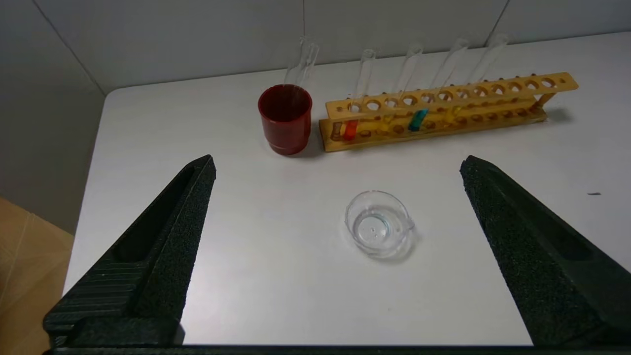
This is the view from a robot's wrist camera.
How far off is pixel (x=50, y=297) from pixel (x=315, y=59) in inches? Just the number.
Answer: 50.7
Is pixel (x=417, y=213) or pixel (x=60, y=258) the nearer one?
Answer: pixel (x=417, y=213)
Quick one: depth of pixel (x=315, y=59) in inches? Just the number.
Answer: 24.5
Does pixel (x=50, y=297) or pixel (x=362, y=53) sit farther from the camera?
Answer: pixel (x=50, y=297)
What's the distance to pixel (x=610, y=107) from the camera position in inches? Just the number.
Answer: 23.1
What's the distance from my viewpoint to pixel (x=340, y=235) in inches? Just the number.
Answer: 18.3
